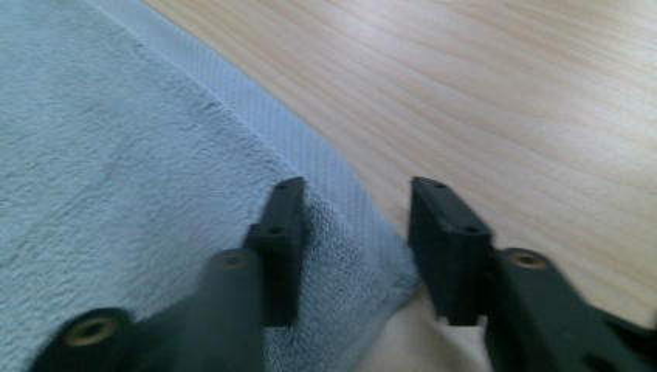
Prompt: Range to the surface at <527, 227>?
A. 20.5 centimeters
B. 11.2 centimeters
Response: B

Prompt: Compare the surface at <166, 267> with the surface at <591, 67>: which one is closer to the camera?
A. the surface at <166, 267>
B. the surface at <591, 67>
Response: A

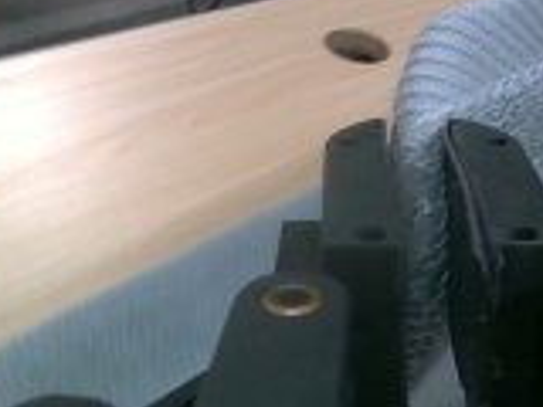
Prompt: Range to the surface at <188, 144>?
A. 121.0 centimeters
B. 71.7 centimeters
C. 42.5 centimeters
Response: C

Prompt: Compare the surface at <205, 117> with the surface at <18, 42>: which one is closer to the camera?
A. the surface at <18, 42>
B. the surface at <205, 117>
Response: B

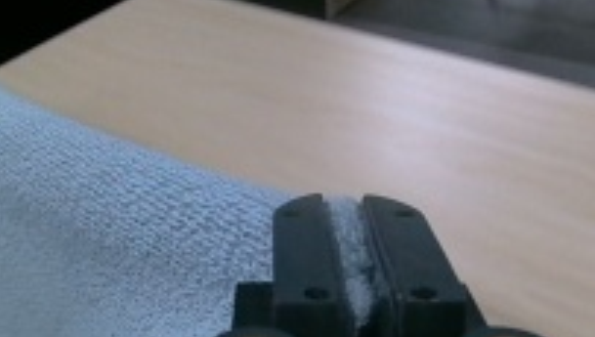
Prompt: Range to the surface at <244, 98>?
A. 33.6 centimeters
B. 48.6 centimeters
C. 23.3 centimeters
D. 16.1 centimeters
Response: B

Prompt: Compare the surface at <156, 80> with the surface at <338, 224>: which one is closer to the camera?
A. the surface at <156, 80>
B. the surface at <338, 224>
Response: B

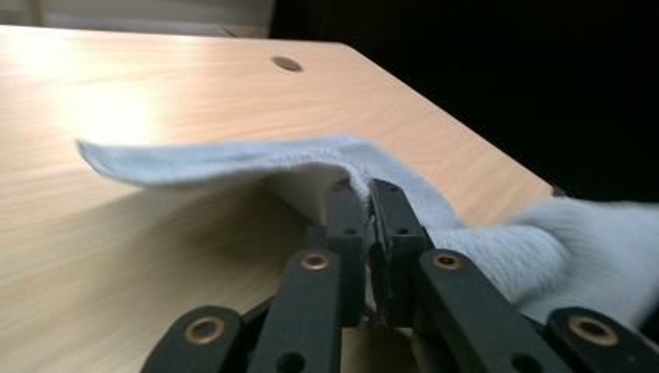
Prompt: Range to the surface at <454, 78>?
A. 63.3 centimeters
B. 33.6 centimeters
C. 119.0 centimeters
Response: C

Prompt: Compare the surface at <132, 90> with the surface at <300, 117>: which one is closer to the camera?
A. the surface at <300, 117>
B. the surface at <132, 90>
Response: B

